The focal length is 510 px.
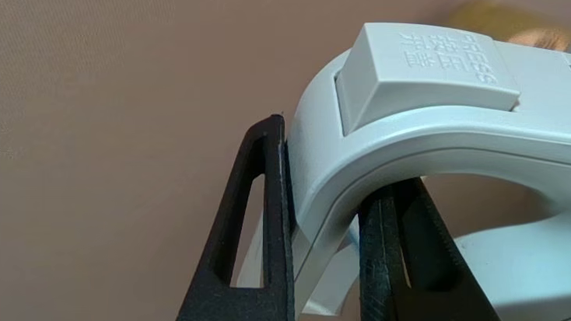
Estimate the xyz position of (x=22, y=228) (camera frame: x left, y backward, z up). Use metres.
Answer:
(0.185, -0.355, -0.048)

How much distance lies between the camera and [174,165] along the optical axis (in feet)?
1.20

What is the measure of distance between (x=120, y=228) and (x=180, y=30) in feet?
0.53

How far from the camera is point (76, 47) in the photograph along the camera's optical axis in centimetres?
29.4

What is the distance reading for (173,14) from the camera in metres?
0.30

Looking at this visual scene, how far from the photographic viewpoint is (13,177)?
32.9cm

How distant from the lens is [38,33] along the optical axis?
282 mm

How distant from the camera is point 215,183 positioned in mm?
389

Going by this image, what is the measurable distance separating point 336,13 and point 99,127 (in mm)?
173

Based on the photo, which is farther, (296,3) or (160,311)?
(160,311)

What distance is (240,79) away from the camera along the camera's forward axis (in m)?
0.34

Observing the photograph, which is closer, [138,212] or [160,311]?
[138,212]

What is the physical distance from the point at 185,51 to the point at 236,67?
0.117ft

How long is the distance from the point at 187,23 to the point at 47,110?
0.10 metres

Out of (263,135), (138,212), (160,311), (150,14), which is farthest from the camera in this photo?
(160,311)

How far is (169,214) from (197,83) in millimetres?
112

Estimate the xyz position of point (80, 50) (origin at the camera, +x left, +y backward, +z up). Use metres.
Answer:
(0.120, -0.296, 0.064)

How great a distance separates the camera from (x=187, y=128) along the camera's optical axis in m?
0.35

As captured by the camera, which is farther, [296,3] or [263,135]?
[296,3]

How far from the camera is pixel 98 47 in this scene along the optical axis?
0.30m

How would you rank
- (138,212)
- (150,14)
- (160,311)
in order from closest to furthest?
(150,14)
(138,212)
(160,311)

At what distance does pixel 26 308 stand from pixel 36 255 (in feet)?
0.19

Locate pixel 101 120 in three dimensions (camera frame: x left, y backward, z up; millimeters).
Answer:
(119, -326, 26)
